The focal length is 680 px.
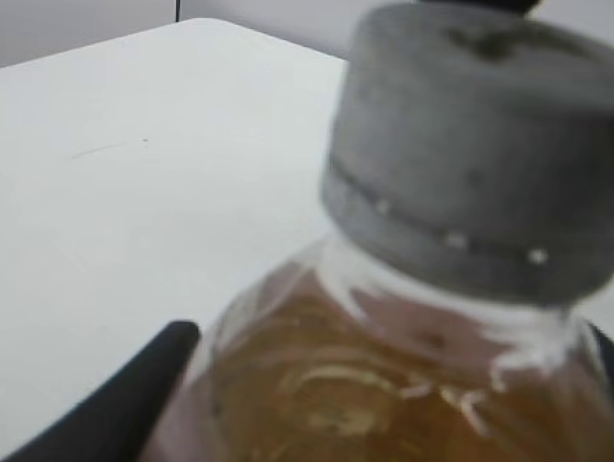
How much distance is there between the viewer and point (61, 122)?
0.502 meters

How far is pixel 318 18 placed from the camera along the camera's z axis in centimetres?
71.7

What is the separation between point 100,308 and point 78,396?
5.5 centimetres

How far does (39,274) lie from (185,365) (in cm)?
27.8

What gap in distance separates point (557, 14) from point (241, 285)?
0.417m

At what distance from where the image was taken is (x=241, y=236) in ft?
1.353

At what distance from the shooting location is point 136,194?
43.6 cm

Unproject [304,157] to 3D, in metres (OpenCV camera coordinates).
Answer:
(-0.002, -0.055, 0.510)

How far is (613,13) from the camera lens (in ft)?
1.895

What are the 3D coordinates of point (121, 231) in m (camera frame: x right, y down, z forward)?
(-0.105, -0.001, 0.401)

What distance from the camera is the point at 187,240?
40.2cm

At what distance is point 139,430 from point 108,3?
0.724 meters

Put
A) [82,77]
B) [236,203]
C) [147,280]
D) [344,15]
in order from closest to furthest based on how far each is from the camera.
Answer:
[147,280], [236,203], [82,77], [344,15]

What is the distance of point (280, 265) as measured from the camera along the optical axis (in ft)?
1.257

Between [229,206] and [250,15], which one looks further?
[250,15]

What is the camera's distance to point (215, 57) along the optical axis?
0.660 m

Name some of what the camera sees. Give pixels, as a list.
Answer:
- cap (484, 144)

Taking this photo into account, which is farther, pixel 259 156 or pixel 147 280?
pixel 259 156
